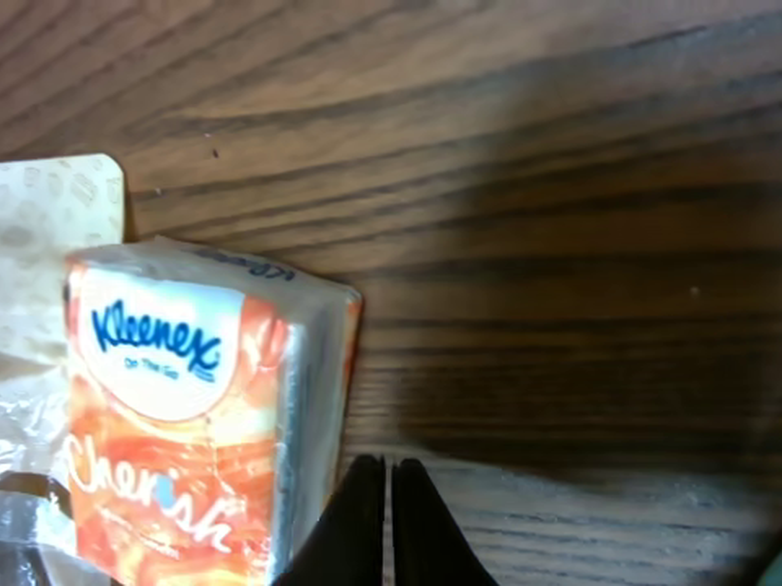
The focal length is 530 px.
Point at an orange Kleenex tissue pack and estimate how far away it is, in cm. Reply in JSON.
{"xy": [210, 332], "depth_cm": 8.6}
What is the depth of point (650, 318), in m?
0.085
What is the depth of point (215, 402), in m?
0.088
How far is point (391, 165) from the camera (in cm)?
9.5
